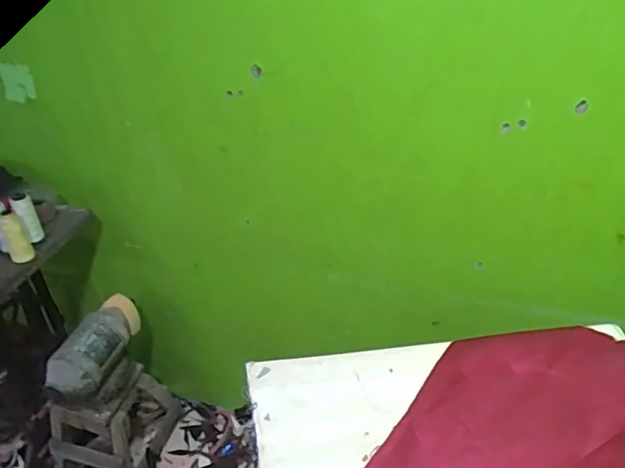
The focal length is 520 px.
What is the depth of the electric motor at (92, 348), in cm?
124.2
